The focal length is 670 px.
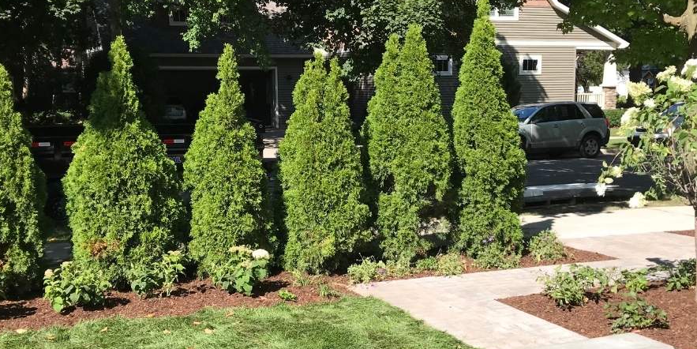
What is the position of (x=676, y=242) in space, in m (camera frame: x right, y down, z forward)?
(4.69, 0.97, 9.64)

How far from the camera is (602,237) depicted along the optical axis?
32.7 feet

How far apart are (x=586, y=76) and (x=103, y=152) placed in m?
42.3

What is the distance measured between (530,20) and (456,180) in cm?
2408

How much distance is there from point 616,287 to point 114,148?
201 inches

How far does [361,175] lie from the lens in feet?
24.7

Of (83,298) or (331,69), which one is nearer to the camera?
(83,298)

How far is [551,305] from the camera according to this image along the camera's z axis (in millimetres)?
6320

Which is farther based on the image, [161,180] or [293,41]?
[293,41]

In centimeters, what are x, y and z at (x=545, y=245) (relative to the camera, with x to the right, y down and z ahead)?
(243, 87, 831)

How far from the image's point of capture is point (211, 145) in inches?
273

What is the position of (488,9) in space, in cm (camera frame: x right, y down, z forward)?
(167, -198, 802)

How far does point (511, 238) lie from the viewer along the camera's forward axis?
8.10m

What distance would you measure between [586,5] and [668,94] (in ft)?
23.5

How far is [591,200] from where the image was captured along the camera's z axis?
13.5 metres

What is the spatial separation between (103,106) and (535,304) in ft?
15.4

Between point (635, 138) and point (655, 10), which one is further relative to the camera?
point (635, 138)

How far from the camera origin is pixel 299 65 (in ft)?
93.5

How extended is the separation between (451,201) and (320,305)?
237 centimetres

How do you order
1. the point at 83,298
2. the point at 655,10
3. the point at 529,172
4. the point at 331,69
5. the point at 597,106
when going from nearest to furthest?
1. the point at 83,298
2. the point at 331,69
3. the point at 655,10
4. the point at 529,172
5. the point at 597,106

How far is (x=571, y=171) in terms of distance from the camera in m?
18.3

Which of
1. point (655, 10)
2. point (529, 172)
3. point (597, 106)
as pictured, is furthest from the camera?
point (597, 106)

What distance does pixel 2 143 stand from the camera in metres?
6.25
